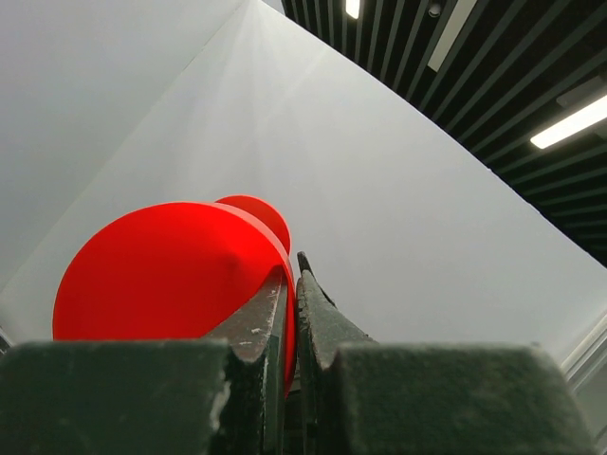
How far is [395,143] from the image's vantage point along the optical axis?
0.748 m

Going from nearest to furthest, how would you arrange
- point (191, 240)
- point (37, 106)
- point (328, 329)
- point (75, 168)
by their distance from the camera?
point (328, 329)
point (191, 240)
point (37, 106)
point (75, 168)

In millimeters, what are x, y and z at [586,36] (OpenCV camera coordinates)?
(1585, -1059, 2008)

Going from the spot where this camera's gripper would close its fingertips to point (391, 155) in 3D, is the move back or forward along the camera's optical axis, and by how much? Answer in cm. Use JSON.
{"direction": "forward", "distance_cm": 59.9}

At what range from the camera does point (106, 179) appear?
85.9cm

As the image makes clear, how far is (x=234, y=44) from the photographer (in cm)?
82.0

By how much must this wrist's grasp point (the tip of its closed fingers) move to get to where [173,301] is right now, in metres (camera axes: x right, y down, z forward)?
(-0.045, 0.008, -0.009)

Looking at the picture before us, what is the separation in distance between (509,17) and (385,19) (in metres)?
0.972

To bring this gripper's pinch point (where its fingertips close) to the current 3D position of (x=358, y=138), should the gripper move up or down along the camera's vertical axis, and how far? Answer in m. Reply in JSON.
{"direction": "up", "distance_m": 0.206}

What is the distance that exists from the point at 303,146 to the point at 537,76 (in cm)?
240.7

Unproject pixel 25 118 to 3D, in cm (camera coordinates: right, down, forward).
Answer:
(-48.0, -19.8, 64.7)

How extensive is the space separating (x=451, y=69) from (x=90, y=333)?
3.382 metres

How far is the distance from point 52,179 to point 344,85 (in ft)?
2.126

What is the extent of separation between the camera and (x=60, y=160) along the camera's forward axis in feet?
2.503

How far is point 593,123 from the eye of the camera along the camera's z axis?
2.384m

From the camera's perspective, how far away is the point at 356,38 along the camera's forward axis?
3.265m

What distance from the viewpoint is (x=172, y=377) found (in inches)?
1.24

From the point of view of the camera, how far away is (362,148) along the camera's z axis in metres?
0.758

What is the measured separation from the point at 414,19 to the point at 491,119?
40.73 inches

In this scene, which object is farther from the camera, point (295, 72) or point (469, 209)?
point (295, 72)

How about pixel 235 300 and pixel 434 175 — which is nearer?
pixel 235 300

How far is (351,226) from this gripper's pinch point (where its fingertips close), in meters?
0.620

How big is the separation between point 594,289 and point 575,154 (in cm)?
254.4

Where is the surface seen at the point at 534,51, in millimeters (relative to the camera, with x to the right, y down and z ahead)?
(1493, -1122, 2301)

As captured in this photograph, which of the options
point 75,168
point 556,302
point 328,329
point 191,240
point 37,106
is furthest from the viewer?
point 75,168

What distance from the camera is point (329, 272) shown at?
76.1 centimetres

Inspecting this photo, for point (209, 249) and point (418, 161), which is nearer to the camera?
point (209, 249)
